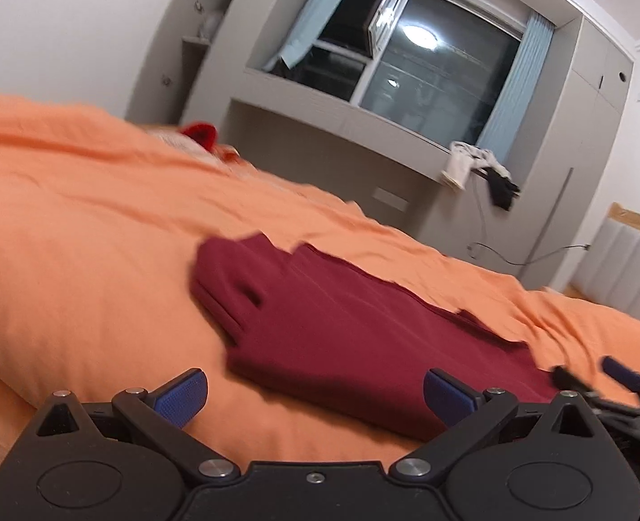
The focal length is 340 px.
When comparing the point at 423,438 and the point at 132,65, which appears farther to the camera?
the point at 132,65

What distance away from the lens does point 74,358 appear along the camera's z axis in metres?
0.136

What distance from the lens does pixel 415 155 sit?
1815 mm

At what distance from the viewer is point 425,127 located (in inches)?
99.81

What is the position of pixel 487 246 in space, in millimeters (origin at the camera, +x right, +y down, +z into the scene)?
(1024, -103, 1875)

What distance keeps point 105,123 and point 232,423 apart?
659 millimetres

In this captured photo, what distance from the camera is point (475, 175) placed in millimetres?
1776

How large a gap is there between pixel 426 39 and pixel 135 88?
7.425 ft

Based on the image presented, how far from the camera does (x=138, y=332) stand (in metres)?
0.164

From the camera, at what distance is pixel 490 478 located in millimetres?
51

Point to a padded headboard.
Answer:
(626,268)

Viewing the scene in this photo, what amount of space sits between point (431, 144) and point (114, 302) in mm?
1915

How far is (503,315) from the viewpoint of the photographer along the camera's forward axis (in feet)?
1.950

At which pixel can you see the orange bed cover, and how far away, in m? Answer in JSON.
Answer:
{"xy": [65, 214], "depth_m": 0.224}

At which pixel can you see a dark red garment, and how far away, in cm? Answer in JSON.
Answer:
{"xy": [339, 322], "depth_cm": 26.0}

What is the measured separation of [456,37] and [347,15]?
95.3 centimetres

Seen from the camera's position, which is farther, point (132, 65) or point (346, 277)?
point (132, 65)

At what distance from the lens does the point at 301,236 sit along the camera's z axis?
558mm

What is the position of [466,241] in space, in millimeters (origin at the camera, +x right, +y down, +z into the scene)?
(879, -130, 1885)

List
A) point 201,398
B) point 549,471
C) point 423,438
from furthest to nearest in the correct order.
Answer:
point 423,438, point 201,398, point 549,471
